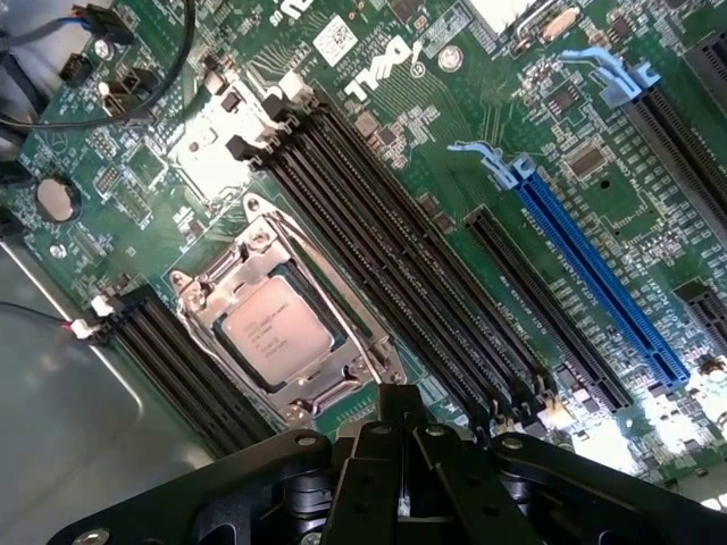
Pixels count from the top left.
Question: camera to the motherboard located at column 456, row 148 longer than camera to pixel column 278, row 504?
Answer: yes

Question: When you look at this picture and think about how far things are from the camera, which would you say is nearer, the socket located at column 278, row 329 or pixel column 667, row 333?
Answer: pixel column 667, row 333

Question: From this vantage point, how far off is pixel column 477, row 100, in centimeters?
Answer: approx. 15.4 centimeters

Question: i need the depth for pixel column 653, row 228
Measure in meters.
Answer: approx. 0.151 meters

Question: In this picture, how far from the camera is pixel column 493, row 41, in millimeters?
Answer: approx. 147 millimeters

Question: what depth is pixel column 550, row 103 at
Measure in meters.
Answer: approx. 0.147 meters

